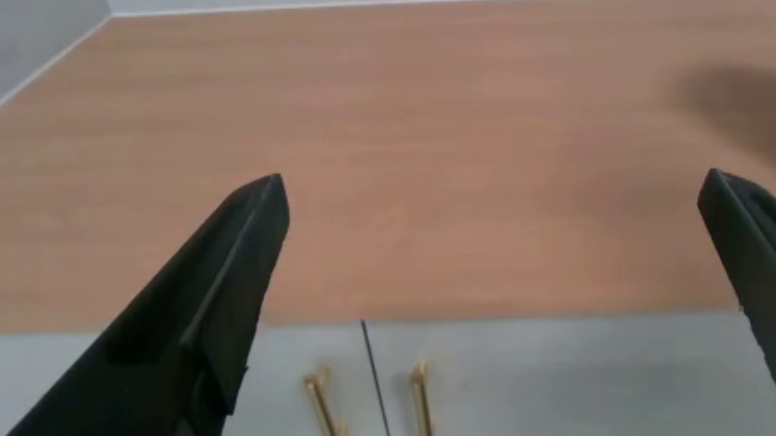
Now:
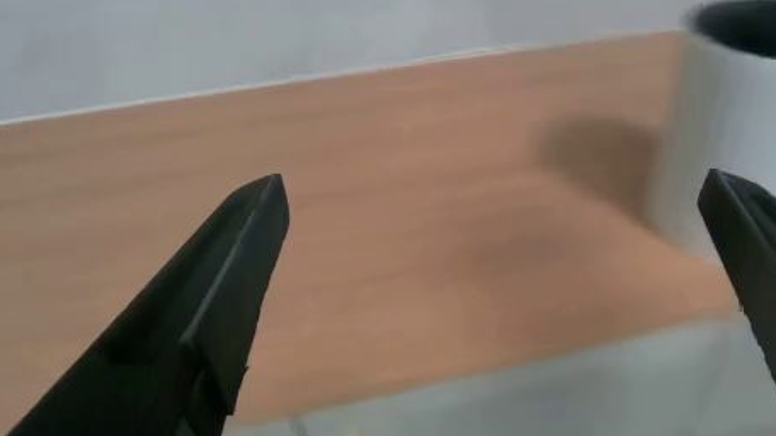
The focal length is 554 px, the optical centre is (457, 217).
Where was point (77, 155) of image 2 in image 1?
[191, 52]
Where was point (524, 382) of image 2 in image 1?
[627, 339]
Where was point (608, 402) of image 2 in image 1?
[719, 387]
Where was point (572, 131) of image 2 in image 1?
[715, 78]
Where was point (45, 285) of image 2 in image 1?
[139, 161]
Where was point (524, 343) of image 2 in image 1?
[637, 288]
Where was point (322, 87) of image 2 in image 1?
[439, 13]
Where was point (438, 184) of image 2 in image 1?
[552, 114]
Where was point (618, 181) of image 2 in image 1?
[768, 134]
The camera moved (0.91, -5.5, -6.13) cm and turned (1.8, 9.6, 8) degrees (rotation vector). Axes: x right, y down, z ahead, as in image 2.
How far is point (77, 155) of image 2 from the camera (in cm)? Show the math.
In image 1: (191, 52)
Lens distortion: small
Without the rotation = (191, 52) rotated by (-1.8, -9.6, -8) degrees = (46, 103)
Shift in y = 103 − 155 = -52 px
Pixels from centre = 103 − 217 = -114 px
Depth = (focal length × move down − pixels from centre × move ahead) / shift = (554 × (-5.5) − (-114) × (-6.13)) / (-52) = (-3047 − 698.82) / (-52) = -3745.82 / (-52) = 72.0 cm
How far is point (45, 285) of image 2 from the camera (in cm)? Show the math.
In image 1: (139, 161)
Lens distortion: too large to triangulate
Depth by eye ≈ 52.2 cm
